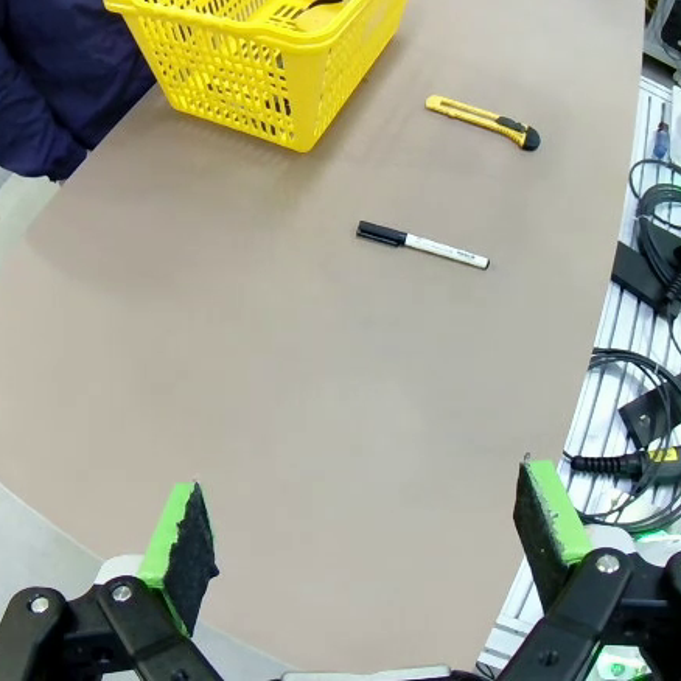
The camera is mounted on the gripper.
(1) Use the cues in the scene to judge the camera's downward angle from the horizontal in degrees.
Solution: about 67 degrees
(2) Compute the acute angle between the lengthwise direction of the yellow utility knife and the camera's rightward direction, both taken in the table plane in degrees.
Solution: about 27 degrees
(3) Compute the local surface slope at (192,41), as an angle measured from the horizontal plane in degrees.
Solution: about 83 degrees
